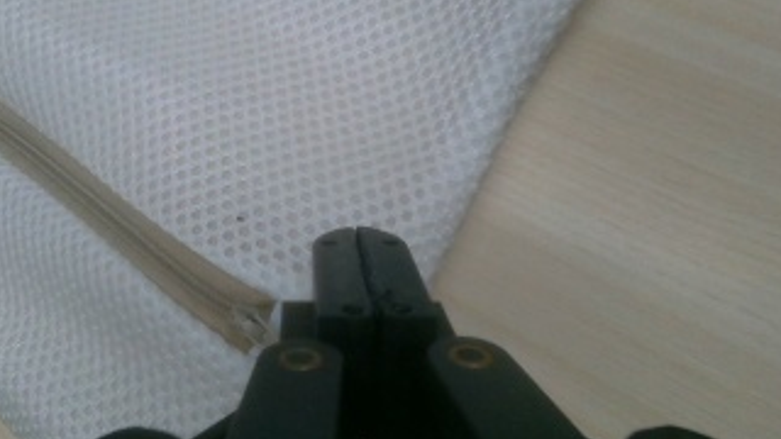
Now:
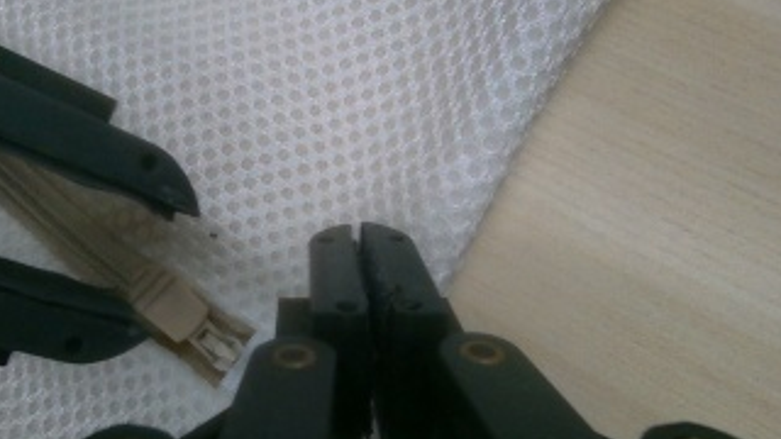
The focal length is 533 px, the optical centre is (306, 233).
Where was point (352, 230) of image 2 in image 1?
[352, 233]
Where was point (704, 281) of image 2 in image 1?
[634, 269]
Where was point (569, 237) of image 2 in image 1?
[525, 235]
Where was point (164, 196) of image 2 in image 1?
moved
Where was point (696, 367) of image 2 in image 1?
[630, 339]
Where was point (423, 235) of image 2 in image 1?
[405, 235]
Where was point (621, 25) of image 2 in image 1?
[562, 64]
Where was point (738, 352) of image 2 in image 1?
[663, 326]
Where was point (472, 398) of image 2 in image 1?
on the gripper
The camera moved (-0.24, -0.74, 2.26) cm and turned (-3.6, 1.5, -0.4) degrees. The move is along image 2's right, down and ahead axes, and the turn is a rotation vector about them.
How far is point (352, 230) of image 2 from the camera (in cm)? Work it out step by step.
In image 1: (352, 233)
Lens distortion: small
Without the rotation = (352, 233) rotated by (3.6, -1.5, 0.4) degrees = (338, 200)
Disparity in y = 200 - 230 = -30 px
Pixels from centre = 200 - 233 = -33 px
Depth = (focal length * move down - pixels from centre * move ahead) / disparity = (533 * (-0.74) - (-33) * 2.26) / (-30) = (-394.42 - (-74.58)) / (-30) = -319.84 / (-30) = 10.7 cm
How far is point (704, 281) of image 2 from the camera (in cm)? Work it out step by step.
In image 1: (634, 269)
Lens distortion: small
Without the rotation = (634, 269) rotated by (3.6, -1.5, 0.4) degrees = (614, 237)
Disparity in x = 614 - 704 = -90 px
Pixels from centre = 614 - 306 = 308 px
Depth = (focal length * move right - pixels from centre * move ahead) / disparity = (533 * (-0.24) - 308 * 2.26) / (-90) = (-127.92 - 696.08) / (-90) = -824 / (-90) = 9.2 cm
